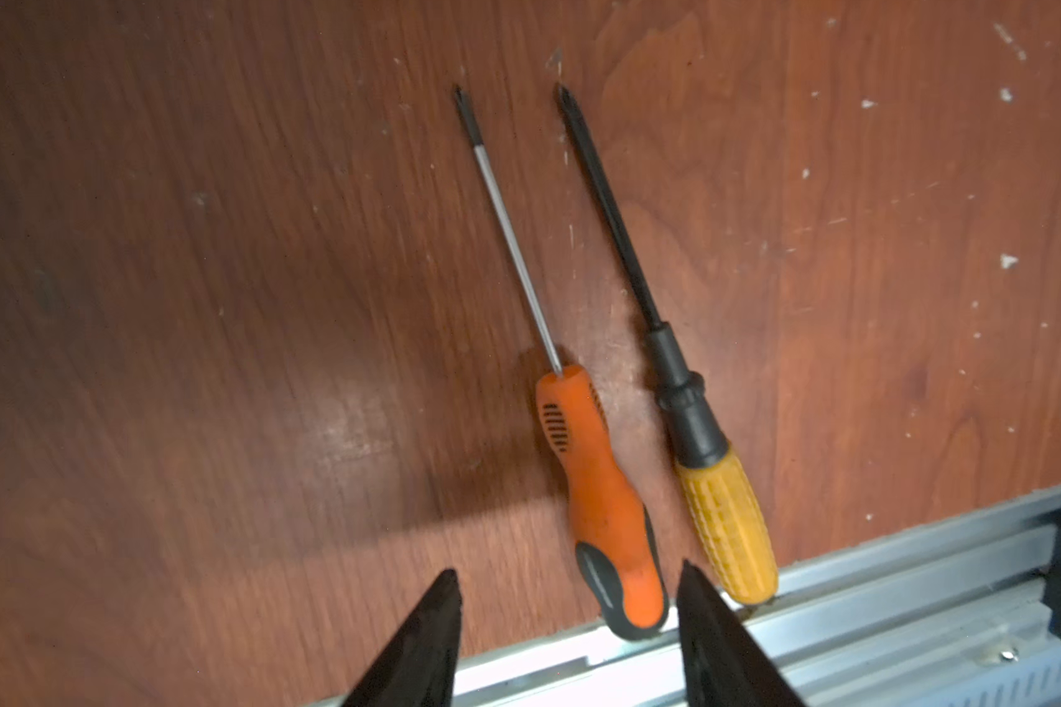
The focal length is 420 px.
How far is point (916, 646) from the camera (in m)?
0.201
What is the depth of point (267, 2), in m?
0.094
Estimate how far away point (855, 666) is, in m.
0.194
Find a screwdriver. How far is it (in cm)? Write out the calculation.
Pixel: (721, 498)
Edge pixels: (560, 85), (760, 602)
Apparent span = √((760 - 560)² + (602 - 85)²) = 554 px
Real span ≈ 16.3 cm
Distance from the camera = focal length · real span / apparent span = 420 · 16.3 / 554 = 12.4 cm
